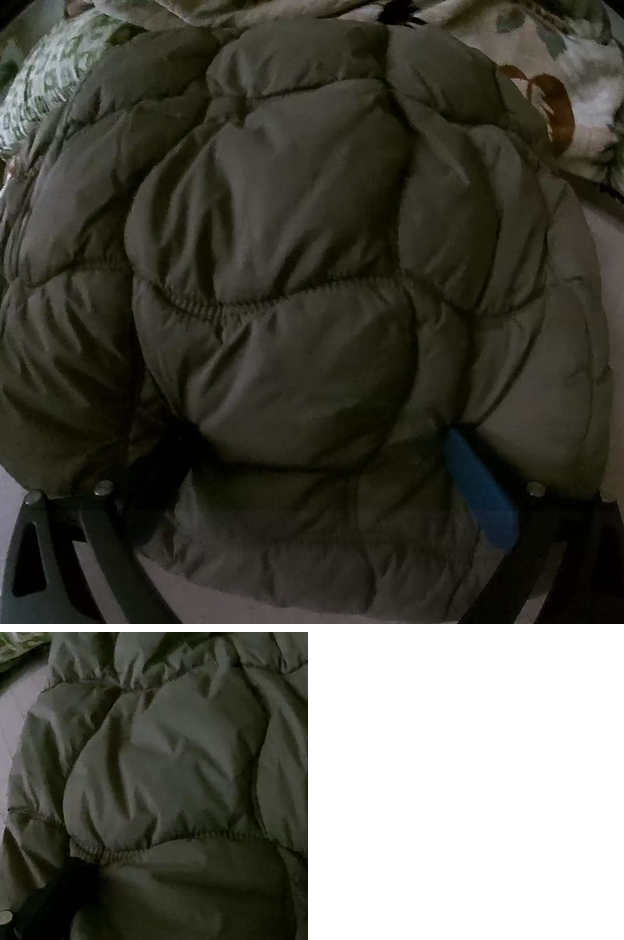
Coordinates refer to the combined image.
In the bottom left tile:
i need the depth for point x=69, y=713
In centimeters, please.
14.9 centimeters
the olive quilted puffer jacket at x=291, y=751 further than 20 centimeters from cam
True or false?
false
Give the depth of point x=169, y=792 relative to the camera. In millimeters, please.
111 millimeters
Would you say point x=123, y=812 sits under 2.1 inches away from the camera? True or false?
false
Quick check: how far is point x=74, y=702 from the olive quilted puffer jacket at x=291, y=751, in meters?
0.121 meters
